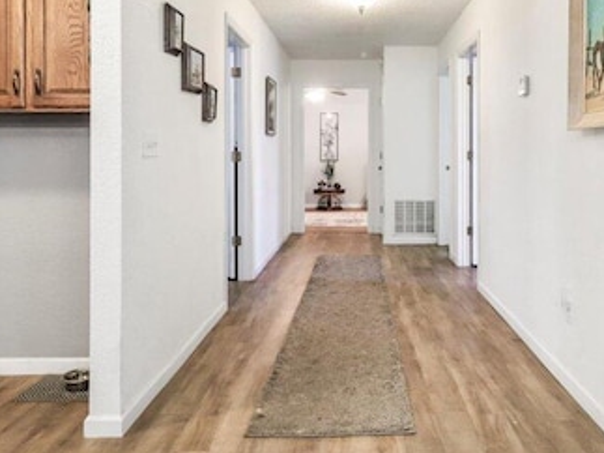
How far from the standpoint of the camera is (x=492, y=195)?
13.2ft

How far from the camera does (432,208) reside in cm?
680

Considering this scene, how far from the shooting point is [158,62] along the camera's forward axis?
2.67 metres

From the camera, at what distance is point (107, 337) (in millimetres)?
2375

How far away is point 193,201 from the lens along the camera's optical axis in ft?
10.9

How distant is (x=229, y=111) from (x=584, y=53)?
287 centimetres

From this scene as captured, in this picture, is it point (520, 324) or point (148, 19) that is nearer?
point (148, 19)

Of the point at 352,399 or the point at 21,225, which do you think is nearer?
the point at 352,399

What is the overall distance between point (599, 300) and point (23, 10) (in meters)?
2.70

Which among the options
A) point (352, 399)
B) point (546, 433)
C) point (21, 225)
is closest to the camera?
point (546, 433)

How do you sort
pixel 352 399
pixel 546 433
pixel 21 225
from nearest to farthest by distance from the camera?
pixel 546 433, pixel 352 399, pixel 21 225

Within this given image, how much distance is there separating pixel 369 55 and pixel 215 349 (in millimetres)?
4931

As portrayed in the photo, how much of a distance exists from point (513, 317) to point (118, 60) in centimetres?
260

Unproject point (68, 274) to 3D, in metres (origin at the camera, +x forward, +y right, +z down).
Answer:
(3.04, -1.13, 0.22)

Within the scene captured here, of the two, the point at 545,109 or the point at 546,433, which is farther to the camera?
the point at 545,109

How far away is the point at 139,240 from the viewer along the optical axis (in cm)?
253

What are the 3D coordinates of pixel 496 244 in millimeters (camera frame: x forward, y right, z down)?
(3895, 1354, 122)

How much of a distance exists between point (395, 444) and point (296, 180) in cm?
583

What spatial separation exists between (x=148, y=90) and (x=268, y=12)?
289 centimetres

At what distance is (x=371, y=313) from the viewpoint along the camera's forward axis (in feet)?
12.9

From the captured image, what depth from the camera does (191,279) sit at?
3.31m

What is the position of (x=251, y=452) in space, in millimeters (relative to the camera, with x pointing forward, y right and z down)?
(2178, -168, 800)

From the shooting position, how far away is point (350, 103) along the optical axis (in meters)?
11.8
